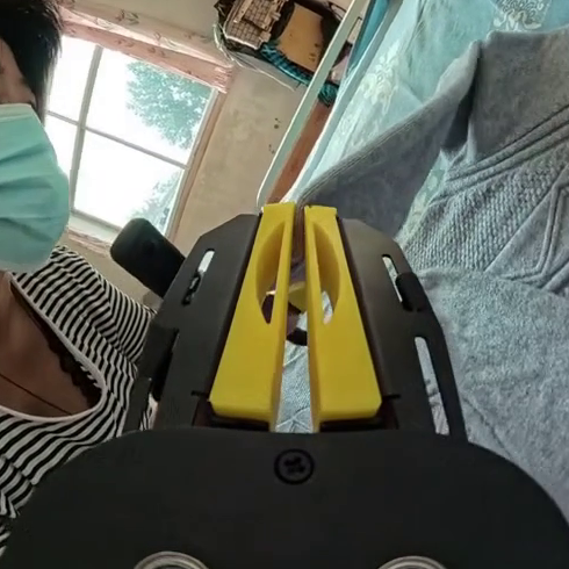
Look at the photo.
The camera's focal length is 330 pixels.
Q1. Of the spot at pixel column 410, row 387 and the spot at pixel column 388, row 79, which lies nearer to the camera?
A1. The spot at pixel column 410, row 387.

Q2. depth from camera for the spot at pixel column 460, row 452
Use inches.
A2. Around 2.0 inches.

Q3. Need depth of the spot at pixel column 239, row 48 from the camera. Use inches.
A3. Around 70.4 inches.

Q4. Find the distance between the spot at pixel column 236, row 120 and the spot at pixel column 239, row 48. Use inches.
A4. Around 34.1 inches.

Q5. I wonder if the spot at pixel column 244, row 240 is further away from the camera than the spot at pixel column 236, row 120. Write 1 for yes and 0 for no.
A5. 0

Q6. Distance of the spot at pixel column 204, row 94 from the lens in inches?
A6. Around 101.4 inches.

